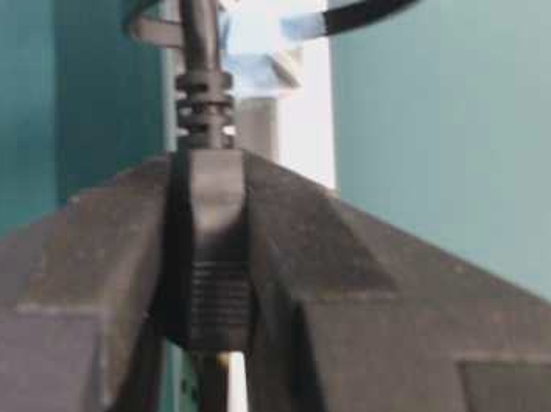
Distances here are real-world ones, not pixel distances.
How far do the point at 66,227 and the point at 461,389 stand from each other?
1.95 inches

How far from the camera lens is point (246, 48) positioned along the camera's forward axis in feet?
0.55

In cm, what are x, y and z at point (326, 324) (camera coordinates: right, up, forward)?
(0.4, -0.9, 7.8)

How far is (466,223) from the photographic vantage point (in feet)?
0.70

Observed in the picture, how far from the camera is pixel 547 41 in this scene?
215 millimetres

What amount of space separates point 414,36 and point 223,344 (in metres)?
0.10

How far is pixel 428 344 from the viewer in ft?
0.25

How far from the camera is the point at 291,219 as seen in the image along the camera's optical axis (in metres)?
0.11

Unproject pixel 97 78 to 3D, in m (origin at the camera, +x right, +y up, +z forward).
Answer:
(-0.036, 0.026, 0.198)

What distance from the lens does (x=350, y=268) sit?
3.63 inches

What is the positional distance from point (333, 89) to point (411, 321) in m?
0.13

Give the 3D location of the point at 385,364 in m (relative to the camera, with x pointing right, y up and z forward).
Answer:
(0.008, -0.011, 0.074)

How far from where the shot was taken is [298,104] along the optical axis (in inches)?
6.96

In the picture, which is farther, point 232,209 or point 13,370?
point 232,209

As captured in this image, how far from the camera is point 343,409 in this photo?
0.229 feet

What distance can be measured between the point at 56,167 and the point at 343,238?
0.11 metres

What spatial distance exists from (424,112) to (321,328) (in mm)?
139

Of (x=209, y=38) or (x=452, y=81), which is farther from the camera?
(x=452, y=81)

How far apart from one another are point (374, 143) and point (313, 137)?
0.03m

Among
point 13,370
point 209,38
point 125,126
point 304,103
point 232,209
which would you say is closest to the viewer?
point 13,370

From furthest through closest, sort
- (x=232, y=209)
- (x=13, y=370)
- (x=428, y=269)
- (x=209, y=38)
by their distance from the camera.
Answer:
(x=209, y=38) > (x=232, y=209) > (x=428, y=269) > (x=13, y=370)

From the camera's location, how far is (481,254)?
0.21 meters

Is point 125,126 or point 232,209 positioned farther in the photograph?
point 125,126
